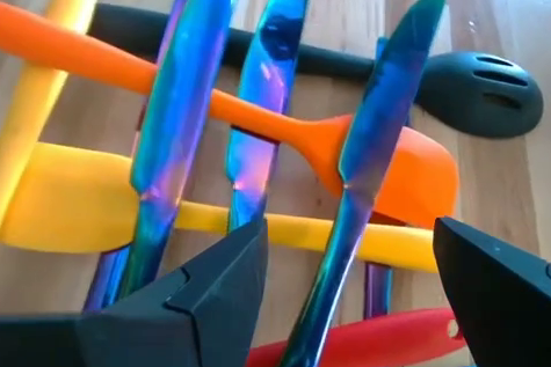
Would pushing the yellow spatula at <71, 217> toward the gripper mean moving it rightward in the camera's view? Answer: yes
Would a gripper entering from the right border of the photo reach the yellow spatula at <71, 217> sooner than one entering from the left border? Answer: no
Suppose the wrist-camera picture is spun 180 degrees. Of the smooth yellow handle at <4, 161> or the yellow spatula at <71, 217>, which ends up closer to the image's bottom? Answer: the smooth yellow handle
